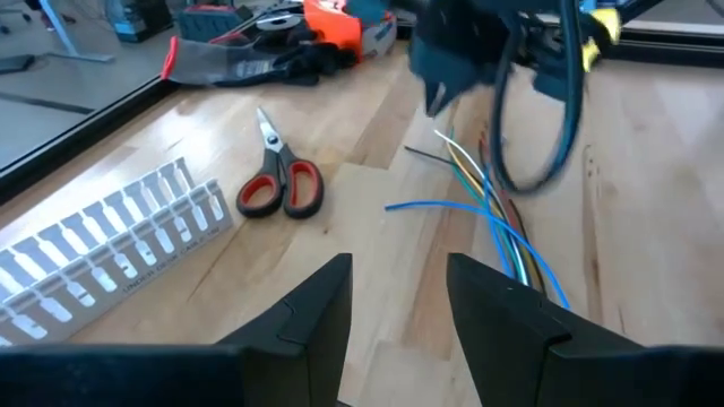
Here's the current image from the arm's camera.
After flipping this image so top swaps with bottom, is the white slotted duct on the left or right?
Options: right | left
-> left
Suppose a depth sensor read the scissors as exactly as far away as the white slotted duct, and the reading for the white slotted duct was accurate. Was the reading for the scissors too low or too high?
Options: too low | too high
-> too low
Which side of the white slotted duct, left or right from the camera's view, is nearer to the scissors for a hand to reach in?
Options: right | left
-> right
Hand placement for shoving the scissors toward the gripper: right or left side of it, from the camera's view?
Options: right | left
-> left
